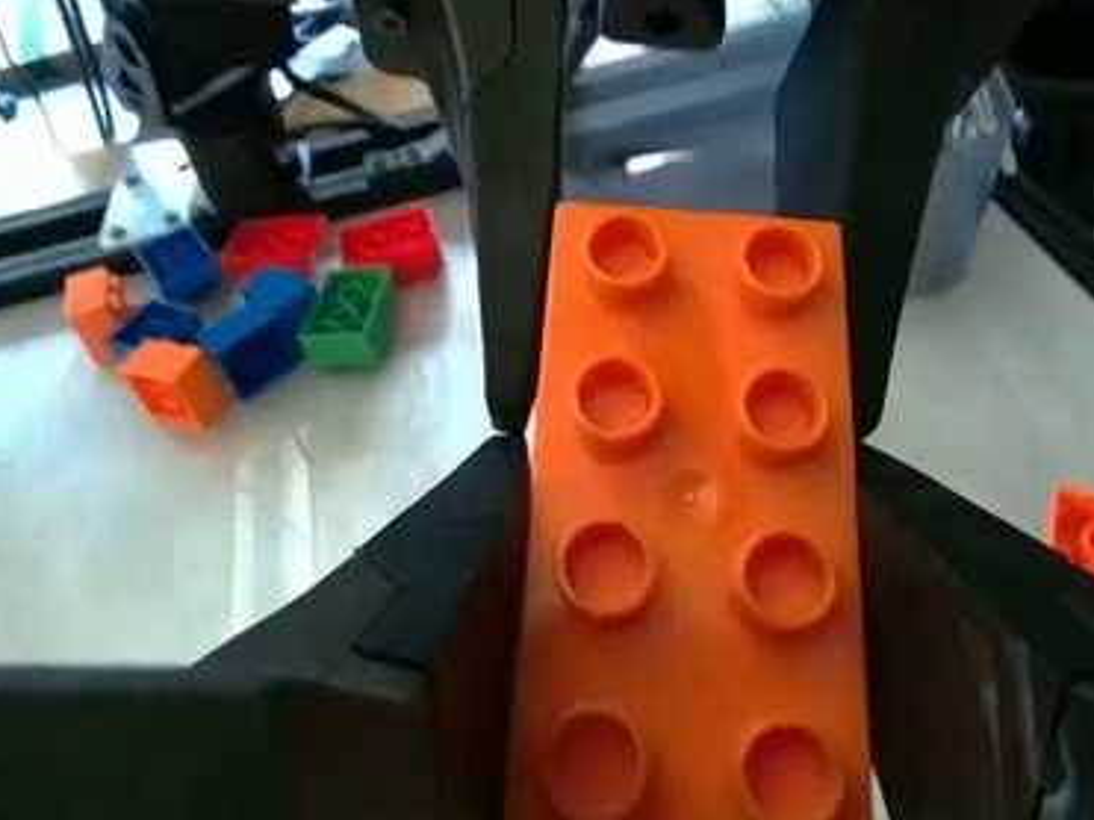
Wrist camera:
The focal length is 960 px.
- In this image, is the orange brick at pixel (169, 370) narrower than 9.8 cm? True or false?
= True.
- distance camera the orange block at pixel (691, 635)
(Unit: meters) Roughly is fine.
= 0.08
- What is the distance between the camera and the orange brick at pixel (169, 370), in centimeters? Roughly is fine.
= 41
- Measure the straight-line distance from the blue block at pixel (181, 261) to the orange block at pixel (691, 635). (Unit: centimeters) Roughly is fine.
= 45
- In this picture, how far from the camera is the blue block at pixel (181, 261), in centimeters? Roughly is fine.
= 48
